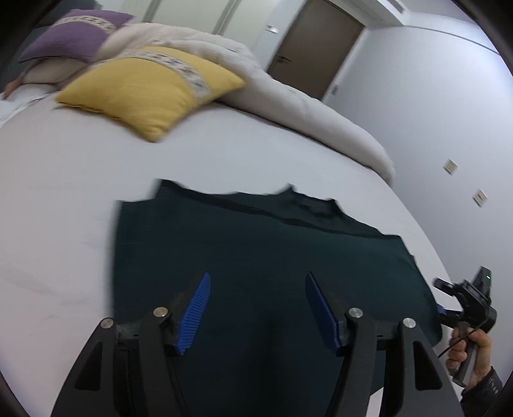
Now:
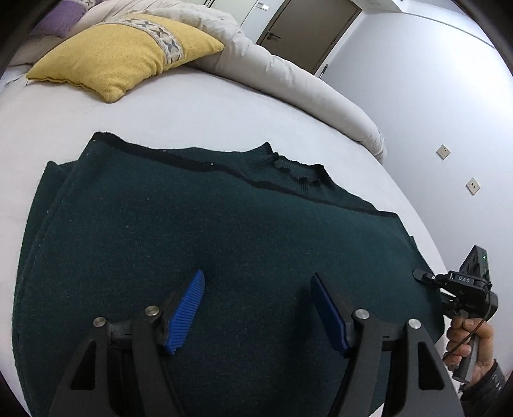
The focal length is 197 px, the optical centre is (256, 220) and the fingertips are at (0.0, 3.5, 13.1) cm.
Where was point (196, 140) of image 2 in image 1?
[236, 184]
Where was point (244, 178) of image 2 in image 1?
[276, 216]
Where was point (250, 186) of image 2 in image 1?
[281, 223]
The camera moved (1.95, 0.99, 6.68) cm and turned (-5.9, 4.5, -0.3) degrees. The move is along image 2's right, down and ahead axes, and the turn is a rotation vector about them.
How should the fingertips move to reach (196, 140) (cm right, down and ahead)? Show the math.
Match in image 1: (236, 184)
Lens distortion: too large to triangulate
Depth by eye ~ 21.0 cm
Right of the camera ~ -7.1 cm
Down from the camera ~ -9.3 cm
Offset = (right, down, depth) - fingertips = (-7.1, -9.3, 21.0) - (0.0, 3.5, 13.1) = (-7.1, -12.8, 7.9) cm
Between the fingers? no
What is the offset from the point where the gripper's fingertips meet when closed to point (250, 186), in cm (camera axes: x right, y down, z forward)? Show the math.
Match in image 1: (281, 223)
Lens distortion: small
With the camera's turn undone = (281, 223) rotated by (5.9, -4.5, 0.3) degrees = (265, 203)
Shift in y = 203 - 186 = 17 px
Pixels from centre = 203 - 220 = -17 px
Depth = (focal length * move down - pixels from centre * move ahead) / shift = (197 * 0.99 - (-17) * 6.68) / 17 = (195.03 - (-113.56)) / 17 = 308.59 / 17 = 18.2 cm
Right of the camera = (x - centre x) * depth / focal length = (250 - 256) * 18.2 / 197 = -0.6 cm
Down from the camera = (y - centre y) * depth / focal length = (186 - 220) * 18.2 / 197 = -3.1 cm
Offset = (right, down, depth) - fingertips = (-0.6, -3.1, 18.2) - (0.0, 3.5, 13.1) = (-0.6, -6.6, 5.1) cm
Between the fingers? no
